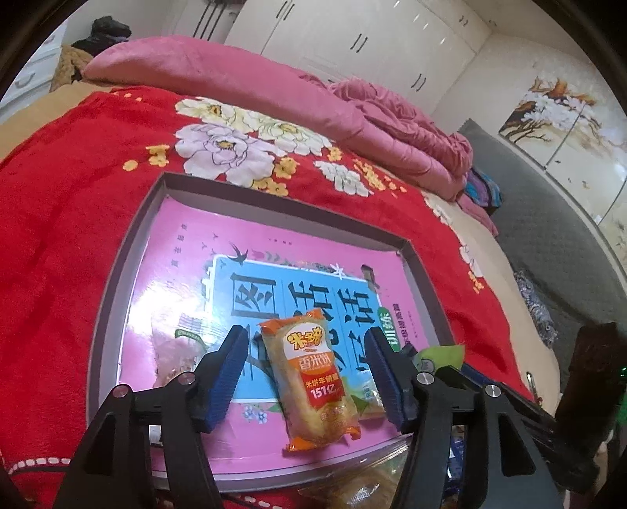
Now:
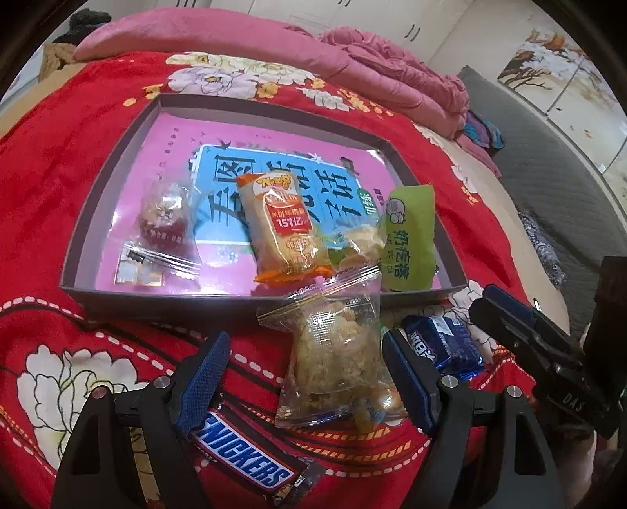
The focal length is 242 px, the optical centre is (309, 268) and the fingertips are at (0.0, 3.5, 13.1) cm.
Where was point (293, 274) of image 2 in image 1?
[326, 444]
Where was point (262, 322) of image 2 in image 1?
[302, 493]
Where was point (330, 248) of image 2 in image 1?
[355, 399]
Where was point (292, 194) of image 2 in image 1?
[324, 353]
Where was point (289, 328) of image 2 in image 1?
[327, 500]
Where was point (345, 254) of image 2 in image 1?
[369, 405]
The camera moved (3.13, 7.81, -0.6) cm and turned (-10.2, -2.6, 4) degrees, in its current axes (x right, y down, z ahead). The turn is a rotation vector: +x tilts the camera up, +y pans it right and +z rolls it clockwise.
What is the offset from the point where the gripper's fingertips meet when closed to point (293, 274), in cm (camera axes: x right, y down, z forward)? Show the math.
Match in image 1: (326, 444)
Lens distortion: too large to triangulate
Depth ≈ 14.2 cm
Right of the camera = (x − centre x) × depth ÷ focal length = (293 − 309) × 14.2 ÷ 242 = -0.9 cm
Down from the camera = (y − centre y) × depth ÷ focal length = (274 − 268) × 14.2 ÷ 242 = 0.4 cm
From the fingertips = (right, down, depth) − fingertips = (-0.9, 0.4, 14.2) − (0.0, 3.5, 13.1) = (-0.9, -3.1, 1.1) cm
Is that point where the fingertips would close? no
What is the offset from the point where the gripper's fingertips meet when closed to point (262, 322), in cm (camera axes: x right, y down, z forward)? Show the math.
Match in image 1: (302, 493)
Lens distortion: too large to triangulate
Depth ≈ 11.5 cm
Right of the camera = (x − centre x) × depth ÷ focal length = (262 − 309) × 11.5 ÷ 242 = -2.2 cm
Down from the camera = (y − centre y) × depth ÷ focal length = (322 − 268) × 11.5 ÷ 242 = 2.6 cm
From the fingertips = (right, down, depth) − fingertips = (-2.2, 2.6, 11.5) − (0.0, 3.5, 13.1) = (-2.2, -0.9, -1.6) cm
Is that point where the fingertips would close? maybe
